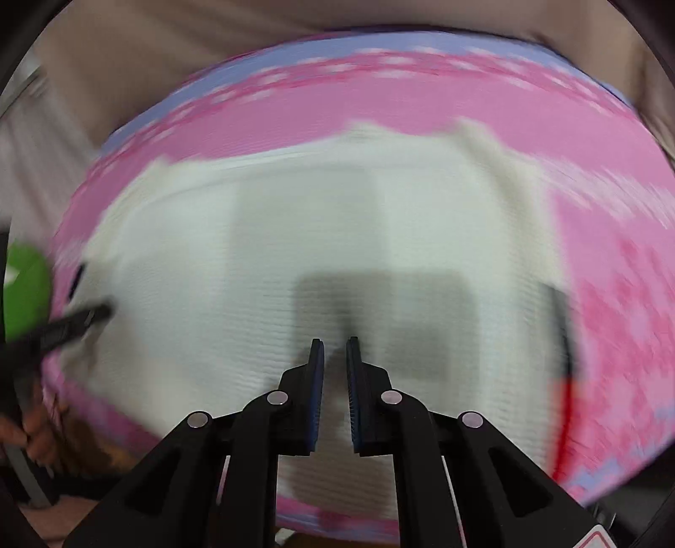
Input: What's the range from the camera to point x=456, y=274 (cm)?
Output: 14.0 cm
Input: closest to cam between point x=377, y=404 and point x=258, y=132?
Output: point x=377, y=404
Input: What's the z-distance of point x=151, y=427 from the camera (cm)?
Output: 13.7 cm
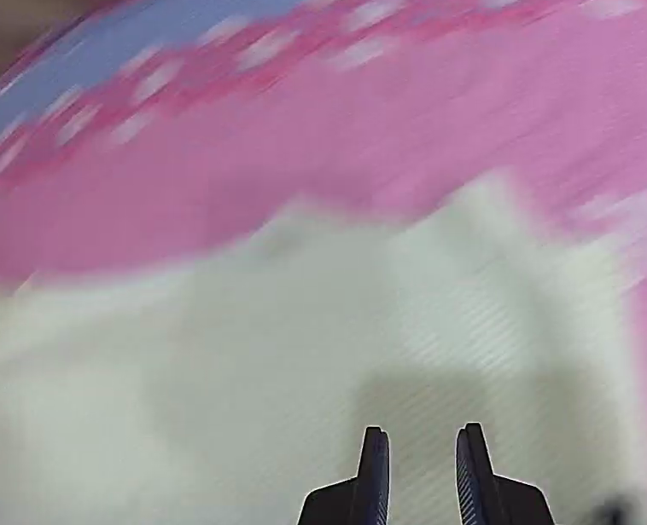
Input: What's the range from the camera to point x=19, y=204 (cm)?
Output: 40.8 cm
Input: closest to cam between point x=375, y=94 and point x=409, y=232?
Output: point x=409, y=232
Input: What's the z-distance of point x=521, y=205 from the camera (cm)?
Output: 24.3 cm
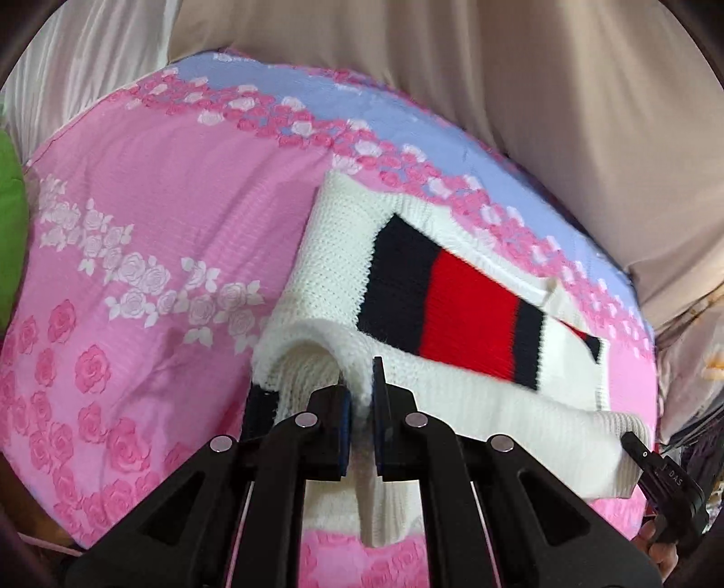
Input: What's the range from the camera to point x=156, y=402 (cm)?
Output: 13.5 cm
Input: closest to cam between point x=503, y=163 and point x=169, y=350?
Output: point x=169, y=350
Input: What's the z-distance of point x=383, y=265 from the camera (cm)?
Output: 20.6 cm
